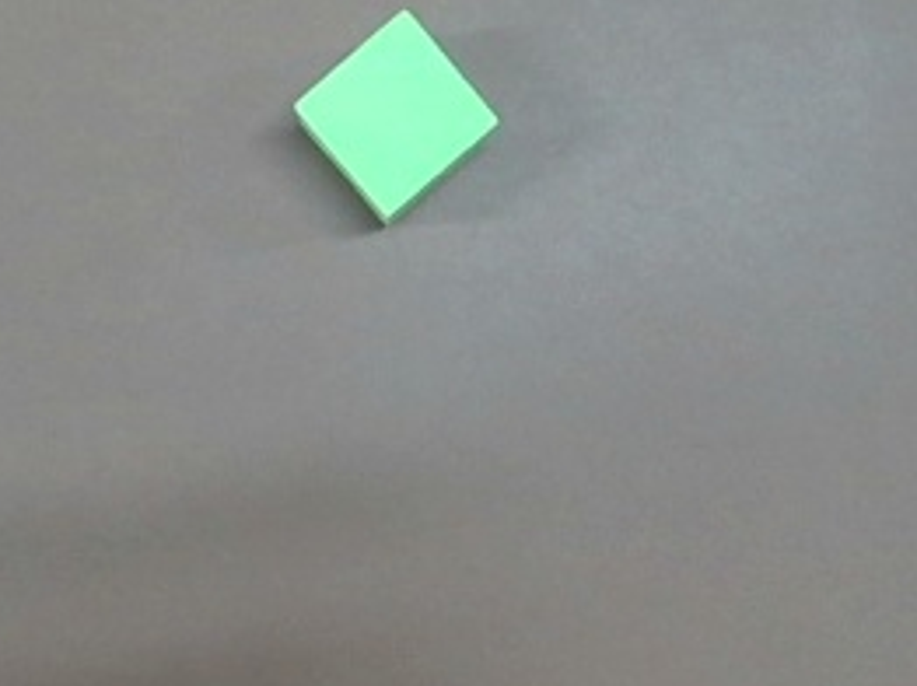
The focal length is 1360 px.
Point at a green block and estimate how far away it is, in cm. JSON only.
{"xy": [397, 117], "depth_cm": 55.2}
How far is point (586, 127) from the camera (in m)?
0.608
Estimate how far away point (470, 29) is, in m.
0.606
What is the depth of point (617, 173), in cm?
61.0
